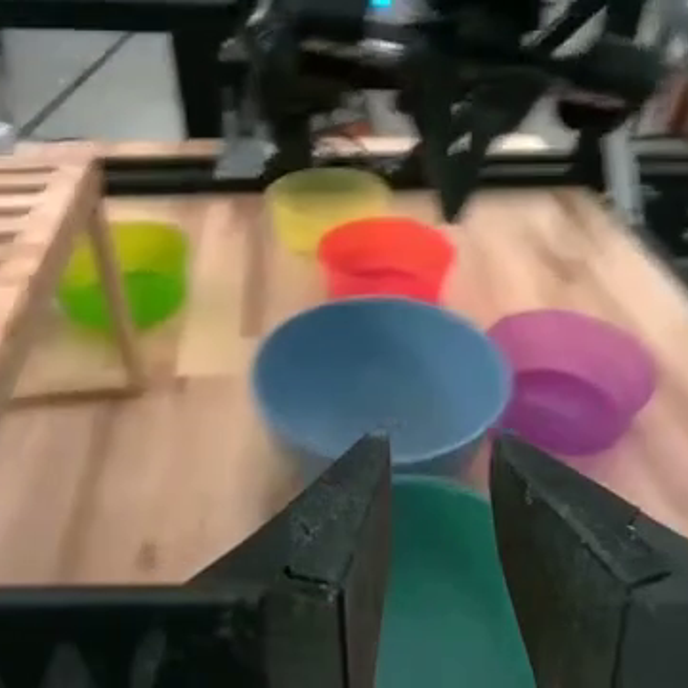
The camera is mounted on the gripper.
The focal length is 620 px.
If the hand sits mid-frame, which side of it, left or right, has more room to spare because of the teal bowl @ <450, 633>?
left
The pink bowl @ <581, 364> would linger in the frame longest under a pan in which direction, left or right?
right
